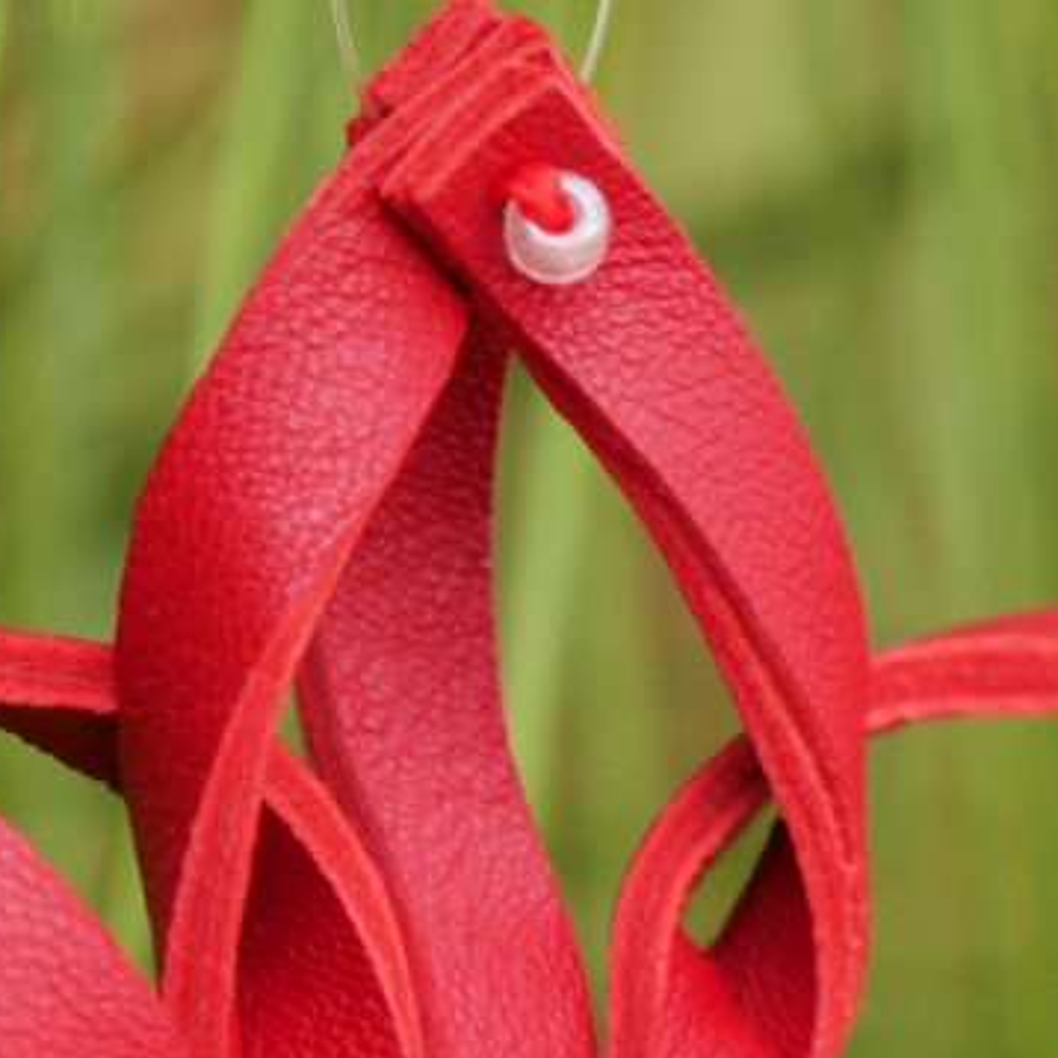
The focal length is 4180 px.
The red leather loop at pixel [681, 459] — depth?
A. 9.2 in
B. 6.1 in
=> B
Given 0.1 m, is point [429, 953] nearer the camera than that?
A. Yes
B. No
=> B
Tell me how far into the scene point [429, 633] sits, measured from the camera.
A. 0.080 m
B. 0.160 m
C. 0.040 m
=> B
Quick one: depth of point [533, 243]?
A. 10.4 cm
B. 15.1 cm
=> B
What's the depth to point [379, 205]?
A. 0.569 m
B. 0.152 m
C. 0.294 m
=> B
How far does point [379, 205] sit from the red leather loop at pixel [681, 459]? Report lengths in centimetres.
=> 1.4 cm
